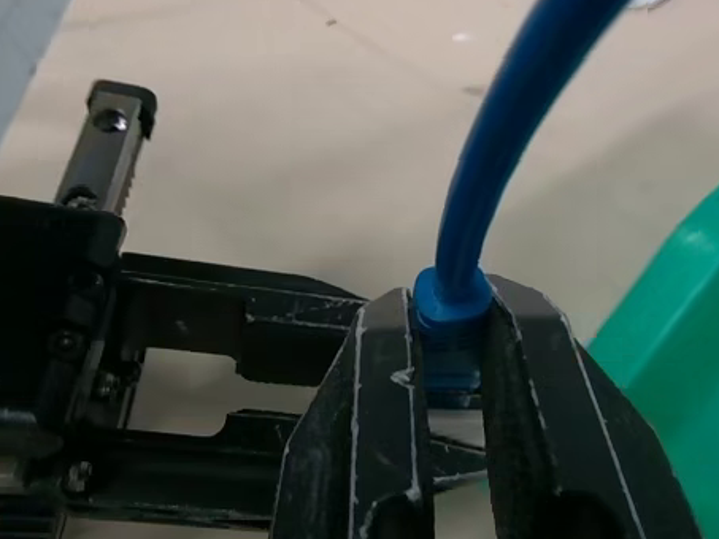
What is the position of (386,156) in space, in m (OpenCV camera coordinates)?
(0.010, -0.042, 0.232)

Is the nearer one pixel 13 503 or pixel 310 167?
pixel 13 503

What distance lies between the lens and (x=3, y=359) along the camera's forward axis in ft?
0.300

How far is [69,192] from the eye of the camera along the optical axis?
129mm

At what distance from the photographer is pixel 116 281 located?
0.118 m

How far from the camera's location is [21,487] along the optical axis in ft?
0.333

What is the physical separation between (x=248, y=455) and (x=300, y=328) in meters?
0.026

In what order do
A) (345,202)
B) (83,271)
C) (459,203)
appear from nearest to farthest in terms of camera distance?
1. (459,203)
2. (83,271)
3. (345,202)

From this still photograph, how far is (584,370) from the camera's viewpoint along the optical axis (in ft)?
0.225

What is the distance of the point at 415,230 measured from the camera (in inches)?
8.10

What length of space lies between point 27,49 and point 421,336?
0.202ft

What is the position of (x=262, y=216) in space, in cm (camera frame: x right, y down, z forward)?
(-3.0, -1.7, 19.9)

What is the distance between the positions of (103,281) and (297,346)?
4.0cm

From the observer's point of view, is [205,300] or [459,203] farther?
[205,300]

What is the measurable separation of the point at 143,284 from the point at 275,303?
26 mm

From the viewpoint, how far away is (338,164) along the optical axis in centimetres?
22.5

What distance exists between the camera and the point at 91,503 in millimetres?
108
